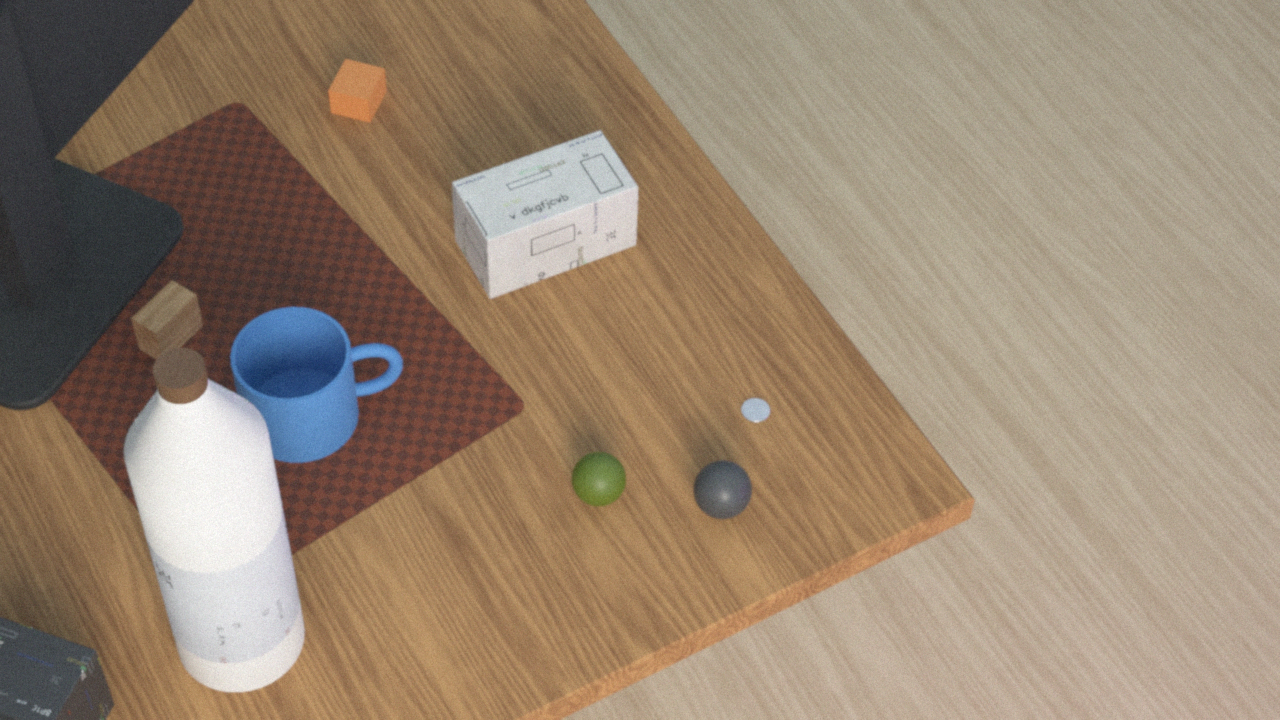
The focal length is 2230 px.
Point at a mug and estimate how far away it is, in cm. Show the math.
Position in the image: (301, 368)
Edge pixels: (242, 330), (356, 421)
Span in pixels = √((356 - 242)² + (421 - 330)²) = 146 px
Actual span ≈ 10.6 cm
Depth = focal length × actual span / span in pixels = 2230 × 10.6 / 146 = 161.9 cm
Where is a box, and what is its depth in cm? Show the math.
Position in the image: (545, 213)
Edge pixels: (458, 245), (633, 180)
Span in pixels = √((633 - 458)² + (245 - 180)²) = 187 px
Actual span ≈ 14.8 cm
Depth = focal length × actual span / span in pixels = 2230 × 14.8 / 187 = 176.5 cm
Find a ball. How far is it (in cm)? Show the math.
Position in the image: (598, 479)
Edge pixels: (599, 452), (599, 506)
Span in pixels = 506 - 452 = 54 px
Actual span ≈ 3.9 cm
Depth = focal length × actual span / span in pixels = 2230 × 3.9 / 54 = 161.1 cm
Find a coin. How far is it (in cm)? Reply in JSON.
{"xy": [755, 410], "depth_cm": 168.1}
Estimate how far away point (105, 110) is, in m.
1.852
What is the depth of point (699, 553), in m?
1.605
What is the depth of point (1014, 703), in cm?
249.3
